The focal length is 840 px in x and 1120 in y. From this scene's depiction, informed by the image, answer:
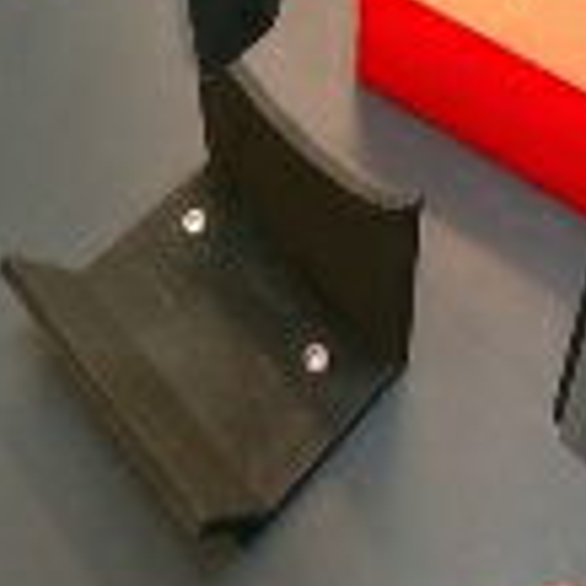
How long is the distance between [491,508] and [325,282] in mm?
97

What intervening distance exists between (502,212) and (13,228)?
220 millimetres

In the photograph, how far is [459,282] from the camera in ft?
1.18

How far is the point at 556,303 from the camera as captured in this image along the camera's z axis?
1.160 feet

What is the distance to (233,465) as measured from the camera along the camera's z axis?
1.036ft

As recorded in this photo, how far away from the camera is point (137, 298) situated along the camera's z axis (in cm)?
35.5

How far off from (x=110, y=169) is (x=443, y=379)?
173mm

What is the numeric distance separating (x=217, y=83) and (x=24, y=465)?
137 mm

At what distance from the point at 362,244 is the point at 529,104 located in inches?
4.00

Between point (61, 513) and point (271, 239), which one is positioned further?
point (271, 239)

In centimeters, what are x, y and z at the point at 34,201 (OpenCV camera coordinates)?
(-11.7, -3.1, 39.3)

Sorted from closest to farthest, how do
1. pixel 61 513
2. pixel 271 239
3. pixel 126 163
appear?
pixel 61 513 < pixel 271 239 < pixel 126 163

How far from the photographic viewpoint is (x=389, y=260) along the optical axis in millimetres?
306

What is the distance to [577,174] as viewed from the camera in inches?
14.36

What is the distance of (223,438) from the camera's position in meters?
0.32

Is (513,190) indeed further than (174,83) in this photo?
No

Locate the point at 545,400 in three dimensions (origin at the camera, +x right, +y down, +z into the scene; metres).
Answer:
(0.102, 0.033, 0.331)

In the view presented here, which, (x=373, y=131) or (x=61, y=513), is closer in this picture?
(x=61, y=513)

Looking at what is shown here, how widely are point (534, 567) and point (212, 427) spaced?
0.13 meters

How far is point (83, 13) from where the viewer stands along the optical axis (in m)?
0.45

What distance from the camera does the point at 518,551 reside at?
0.988ft

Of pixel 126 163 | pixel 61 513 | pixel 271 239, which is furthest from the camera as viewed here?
pixel 126 163

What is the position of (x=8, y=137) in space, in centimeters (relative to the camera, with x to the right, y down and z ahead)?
(-13.5, -5.5, 41.3)
